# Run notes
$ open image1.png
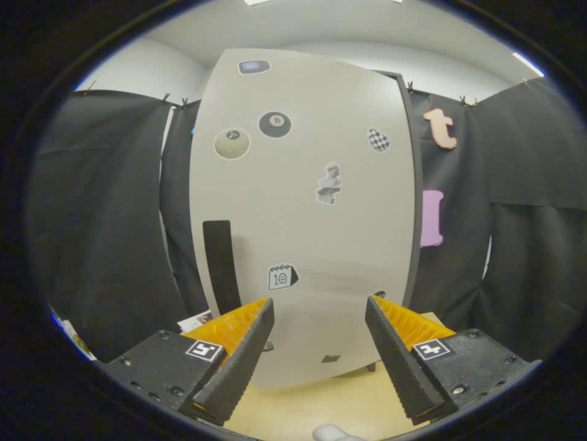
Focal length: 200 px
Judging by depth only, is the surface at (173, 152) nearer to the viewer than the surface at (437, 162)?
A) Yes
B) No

B

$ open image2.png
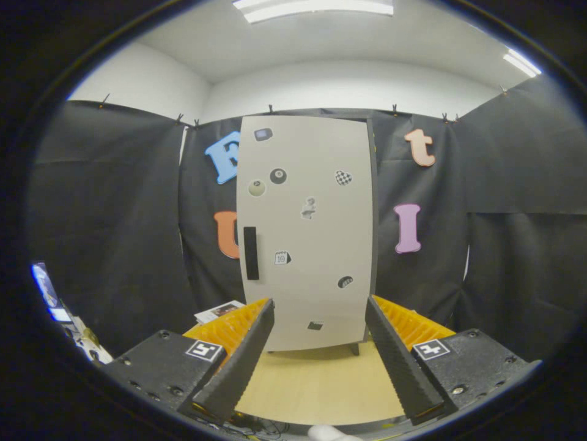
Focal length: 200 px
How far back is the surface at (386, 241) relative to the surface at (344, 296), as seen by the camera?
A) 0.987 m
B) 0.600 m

B

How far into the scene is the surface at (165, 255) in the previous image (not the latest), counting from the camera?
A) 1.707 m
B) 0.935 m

B

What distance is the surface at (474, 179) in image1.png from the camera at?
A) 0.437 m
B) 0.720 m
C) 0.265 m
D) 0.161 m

B

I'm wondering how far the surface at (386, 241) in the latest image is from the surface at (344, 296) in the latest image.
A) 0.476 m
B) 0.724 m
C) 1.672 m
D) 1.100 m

B

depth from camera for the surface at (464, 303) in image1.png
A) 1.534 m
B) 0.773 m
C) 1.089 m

B

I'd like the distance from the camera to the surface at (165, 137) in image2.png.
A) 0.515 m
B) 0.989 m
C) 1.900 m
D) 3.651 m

B

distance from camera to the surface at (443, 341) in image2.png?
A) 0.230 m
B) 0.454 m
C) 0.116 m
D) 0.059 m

D

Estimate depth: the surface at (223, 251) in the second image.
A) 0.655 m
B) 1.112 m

B

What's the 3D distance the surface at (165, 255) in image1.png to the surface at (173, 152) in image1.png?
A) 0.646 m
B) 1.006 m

A

